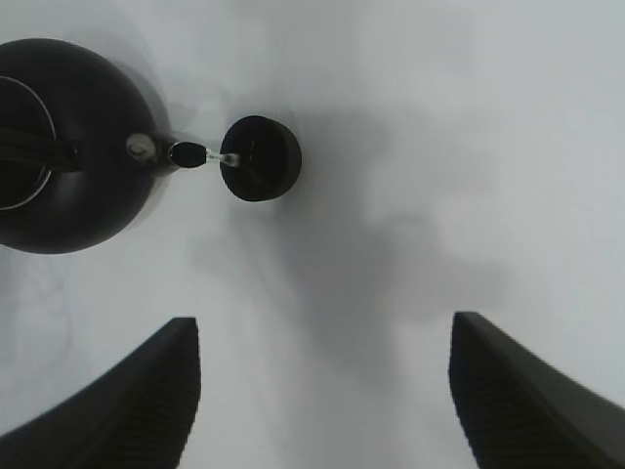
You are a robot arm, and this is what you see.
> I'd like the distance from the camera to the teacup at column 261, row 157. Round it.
The distance from the camera to the teacup at column 261, row 157 is 30 cm.
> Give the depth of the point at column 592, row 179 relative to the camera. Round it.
From the lens, the point at column 592, row 179 is about 24 cm away.
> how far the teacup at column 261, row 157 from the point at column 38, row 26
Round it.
The distance from the teacup at column 261, row 157 to the point at column 38, row 26 is 26 cm.
